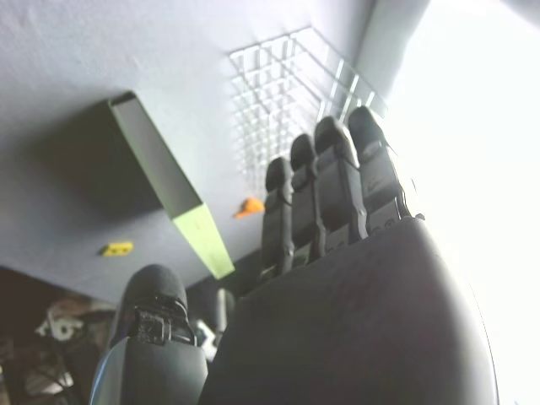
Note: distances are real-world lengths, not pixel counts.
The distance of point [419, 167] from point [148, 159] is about 15.9 inches.
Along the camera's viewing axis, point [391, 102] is 16.0 inches out.
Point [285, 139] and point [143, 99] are 8.2 inches apart.
